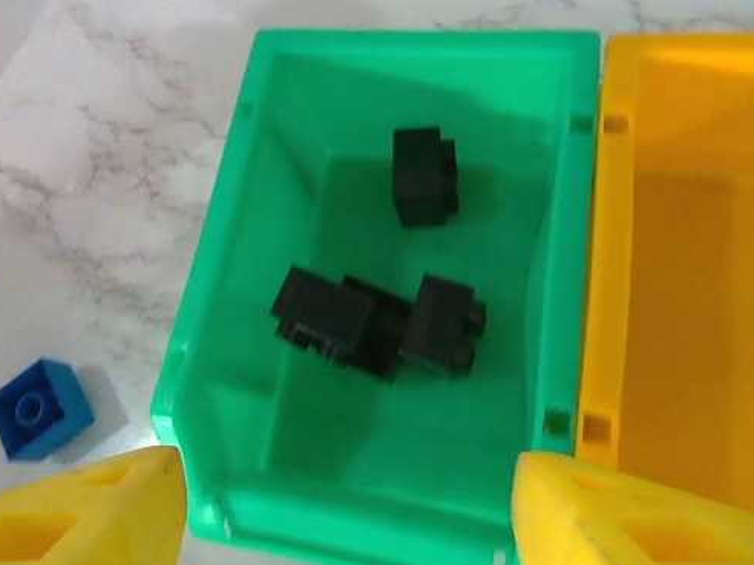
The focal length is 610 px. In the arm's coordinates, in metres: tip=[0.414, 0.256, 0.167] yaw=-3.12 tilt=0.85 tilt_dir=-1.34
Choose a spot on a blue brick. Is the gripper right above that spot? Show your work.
Blue brick: at (34, 406)
Spot straight below the gripper: (439, 493)
Error right in the picture ≈ -0.172 m
Error up in the picture ≈ 0.034 m
Picture right, in the arm's axes = (cos(yaw), sin(yaw)) = (cos(-3.12), sin(-3.12)) = (-1.000, -0.022)
Picture up, in the arm's axes = (-sin(yaw), cos(yaw)) = (0.022, -1.000)
Move = error right × picture right + error up × picture up = -0.172 × (-1.000, -0.022) + 0.034 × (0.022, -1.000) = (0.173, -0.030) m
Goal = tip + move = (0.414, 0.256) + (0.173, -0.030) = (0.587, 0.226) m
Distance to move = √(0.173² + (-0.030)²) = 0.176 m
Lined up (within 0.02 m)? 0.176 ≥ 0.02, so no
